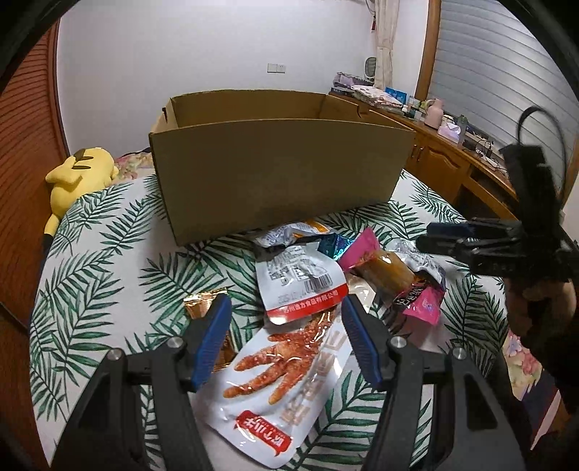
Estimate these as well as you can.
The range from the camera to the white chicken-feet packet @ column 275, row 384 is 12.0 centimeters.
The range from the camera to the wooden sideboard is 99.9 centimeters.
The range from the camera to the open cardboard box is 20.6 centimeters.
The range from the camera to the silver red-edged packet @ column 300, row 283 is 16.1 centimeters.
